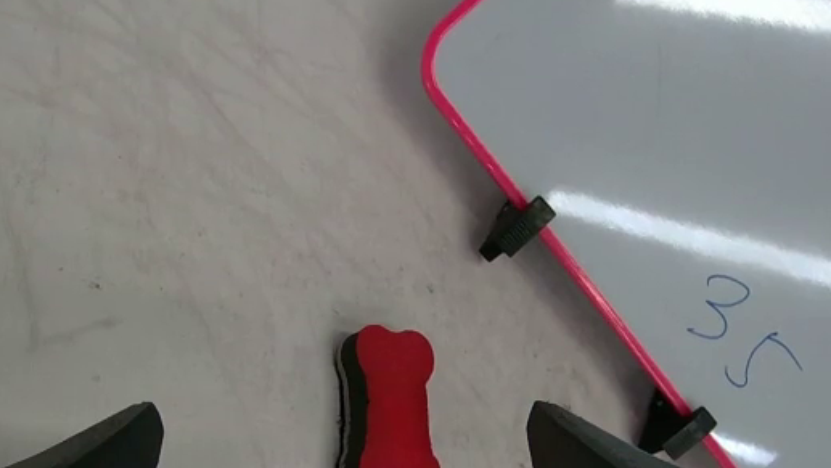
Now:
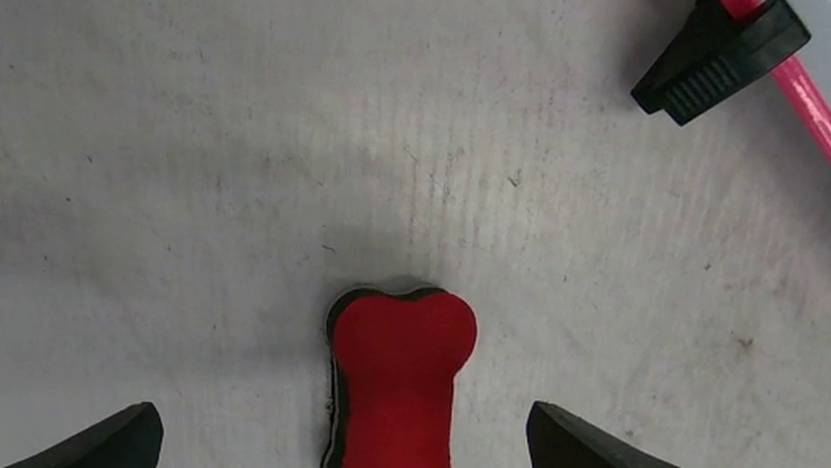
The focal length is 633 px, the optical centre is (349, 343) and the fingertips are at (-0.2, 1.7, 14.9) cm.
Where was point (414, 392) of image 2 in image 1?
[404, 392]
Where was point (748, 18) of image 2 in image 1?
[527, 205]
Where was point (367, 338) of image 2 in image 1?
[374, 351]
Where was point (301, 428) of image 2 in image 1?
[320, 440]
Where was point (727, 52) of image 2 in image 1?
[522, 219]
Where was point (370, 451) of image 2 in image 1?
[383, 432]
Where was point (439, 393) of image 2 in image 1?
[419, 395]
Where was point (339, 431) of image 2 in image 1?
[357, 426]
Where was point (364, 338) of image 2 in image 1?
[372, 351]
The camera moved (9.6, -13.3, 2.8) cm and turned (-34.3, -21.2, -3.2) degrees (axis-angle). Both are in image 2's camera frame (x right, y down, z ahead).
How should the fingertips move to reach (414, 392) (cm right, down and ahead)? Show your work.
Match in image 1: (404, 392)
Lens distortion: small
With the camera's turn undone = (404, 392) rotated by (34.3, 21.2, 3.2) degrees = (708, -34)
Shift in y = -34 - 392 = -426 px
Pixels from centre = -34 - 343 = -377 px
Depth = (focal length × move down - pixels from centre × move ahead) / shift = (633 × (-13.3) - (-377) × 2.8) / (-426) = (-8418.9 - (-1055.6)) / (-426) = -7363.3 / (-426) = 17.3 cm
Right of the camera = (x - centre x) × depth / focal length = (414 - 349) × 17.3 / 633 = 1.8 cm
Down from the camera = (y - centre y) × depth / focal length = (392 - 343) × 17.3 / 633 = 1.3 cm
Offset = (right, down, depth) - fingertips = (1.8, 1.3, 17.3) - (-0.2, 1.7, 14.9) = (2.0, -0.4, 2.4) cm
If I closed now, would that point be between the fingertips? no
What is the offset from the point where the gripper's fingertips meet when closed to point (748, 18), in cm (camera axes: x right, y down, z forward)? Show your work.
Match in image 1: (527, 205)
Lens distortion: small
With the camera's turn undone = (527, 205) rotated by (34.3, 21.2, 3.2) degrees = (1048, -436)
Shift in y = -436 - 18 = -454 px
Pixels from centre = -436 - 343 = -779 px
Depth = (focal length × move down - pixels from centre × move ahead) / shift = (633 × (-13.3) - (-779) × 2.8) / (-454) = (-8418.9 - (-2181.2)) / (-454) = -6237.7 / (-454) = 13.7 cm
Right of the camera ≈ 8.8 cm
Down from the camera ≈ -7.1 cm
Offset = (right, down, depth) - fingertips = (8.8, -7.1, 13.7) - (-0.2, 1.7, 14.9) = (9.0, -8.8, -1.2) cm
If I closed now, would that point be between the fingertips? no
